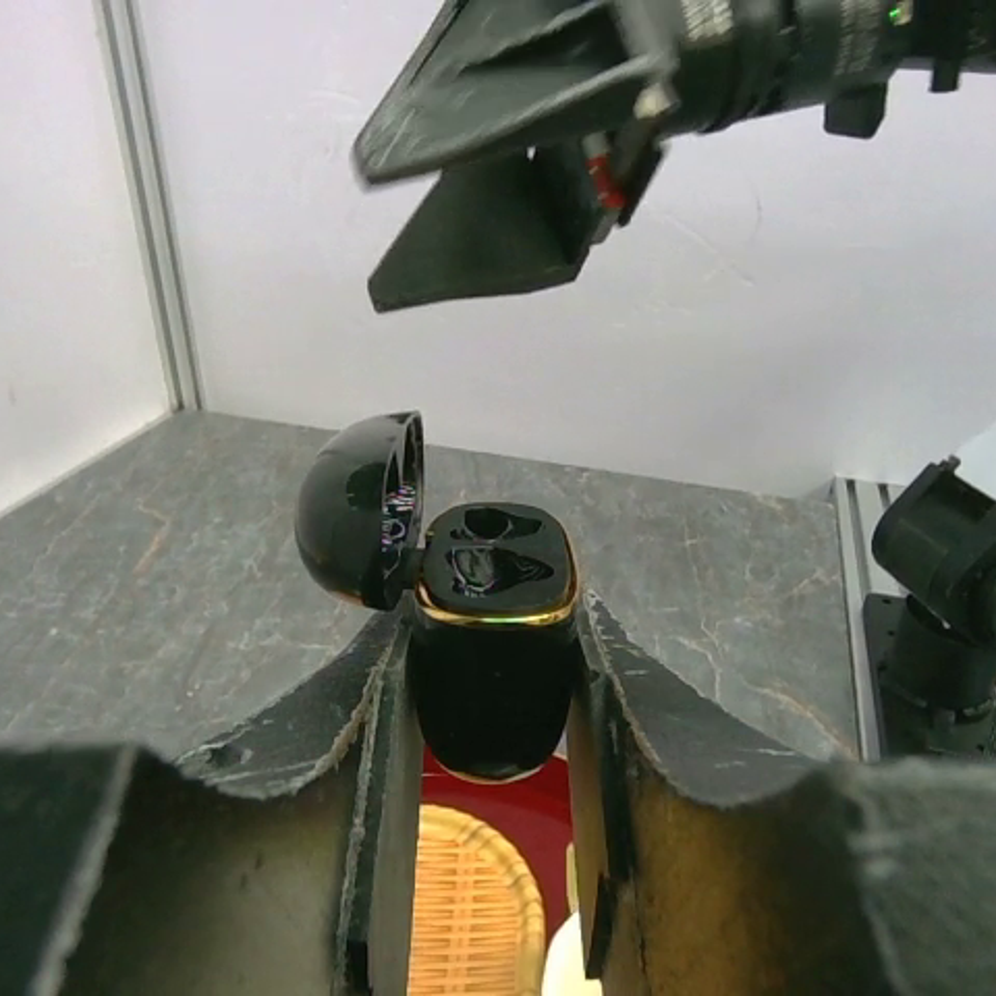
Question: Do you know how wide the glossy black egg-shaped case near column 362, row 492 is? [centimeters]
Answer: 1.9 cm.

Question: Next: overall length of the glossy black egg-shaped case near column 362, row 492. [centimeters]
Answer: 2.9 cm.

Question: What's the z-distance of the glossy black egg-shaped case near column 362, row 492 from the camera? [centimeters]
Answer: 12.3 cm.

